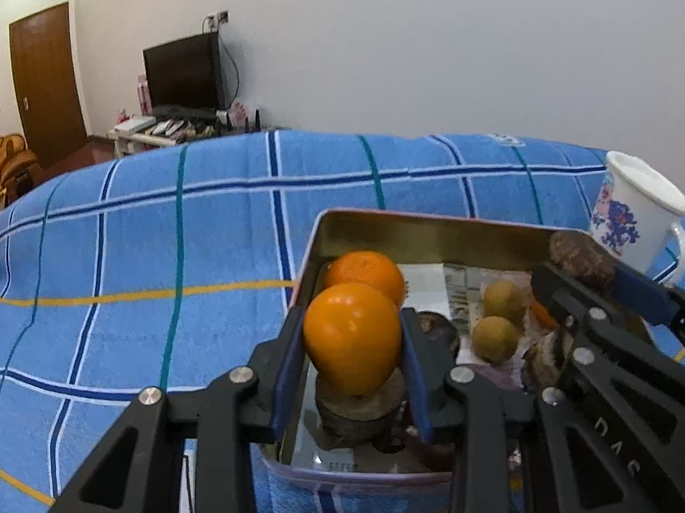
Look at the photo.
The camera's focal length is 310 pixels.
nearer the camera, the small orange fruit at pixel (353, 336) or the blue checked cloth at pixel (110, 268) ... The small orange fruit.
the small orange fruit at pixel (353, 336) grip opening ... 0.03 m.
